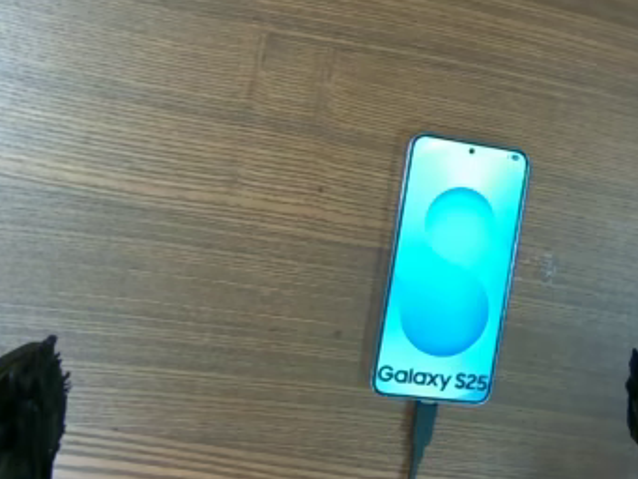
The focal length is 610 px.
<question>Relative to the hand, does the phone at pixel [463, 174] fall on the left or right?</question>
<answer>Right</answer>
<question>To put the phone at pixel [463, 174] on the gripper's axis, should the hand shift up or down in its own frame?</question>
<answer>Down</answer>
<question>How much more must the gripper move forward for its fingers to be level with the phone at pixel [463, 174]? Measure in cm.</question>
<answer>Roughly 23.1 cm</answer>
